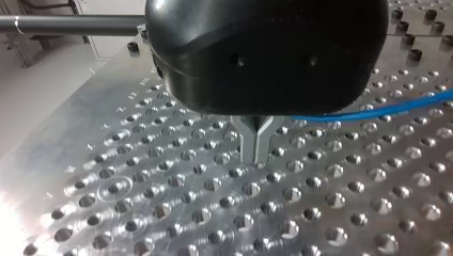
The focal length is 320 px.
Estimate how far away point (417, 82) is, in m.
0.224
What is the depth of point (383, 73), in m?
0.238
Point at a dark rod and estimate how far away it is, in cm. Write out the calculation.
Position in the image: (87, 25)
Opposite edges: (72, 15), (72, 34)
Size in the image = 34 − 15 = 19 px
Actual size ≈ 2.7 cm
Depth = focal length × actual size ÷ size in the image = 320 × 2.7 ÷ 19 = 45.5 cm
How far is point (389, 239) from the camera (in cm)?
13.0
